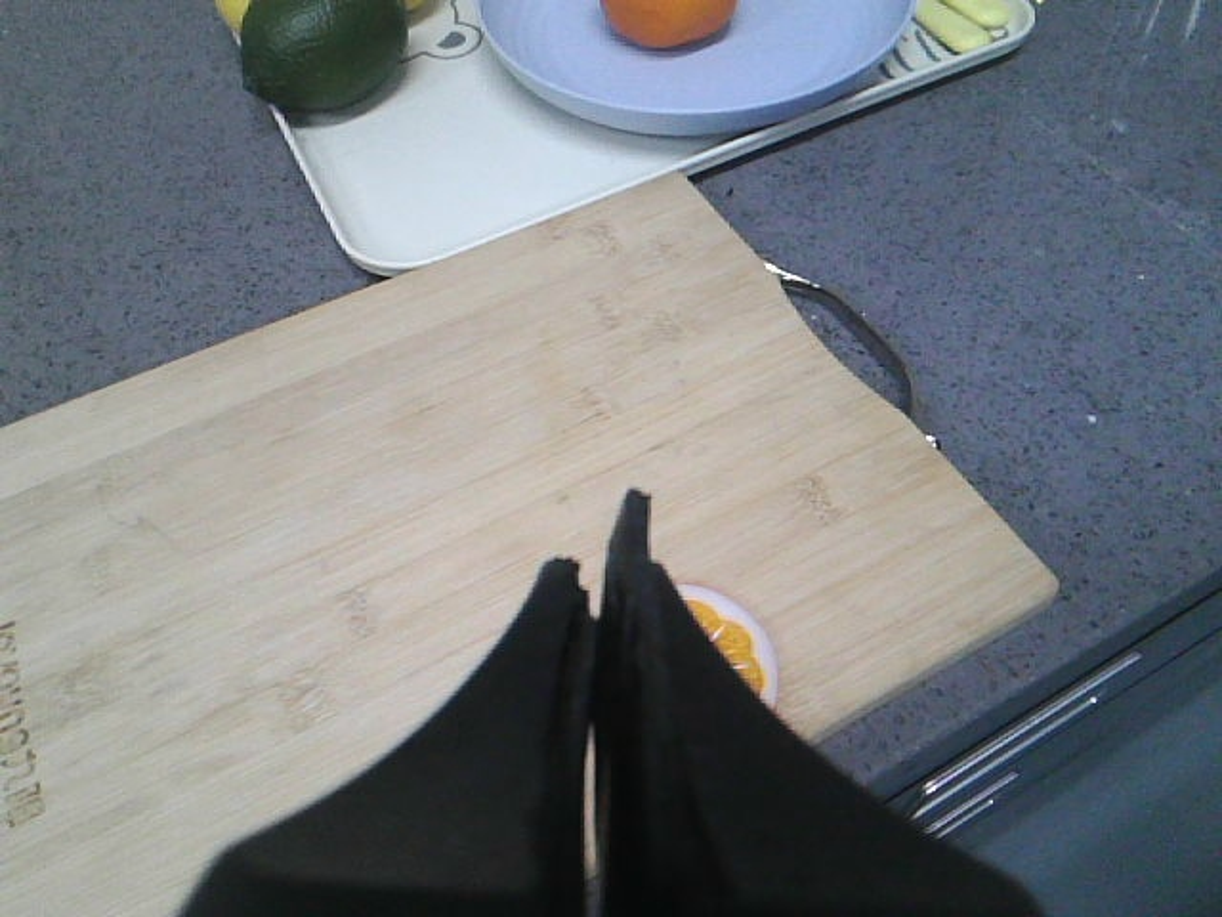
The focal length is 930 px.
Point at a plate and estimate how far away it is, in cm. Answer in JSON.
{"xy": [787, 56], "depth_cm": 49.4}
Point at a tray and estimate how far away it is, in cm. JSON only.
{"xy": [455, 161], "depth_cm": 45.6}
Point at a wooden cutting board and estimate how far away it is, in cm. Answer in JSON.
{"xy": [273, 539], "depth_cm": 31.7}
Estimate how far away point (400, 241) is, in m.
0.423
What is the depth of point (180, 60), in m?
0.525
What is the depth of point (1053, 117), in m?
0.456
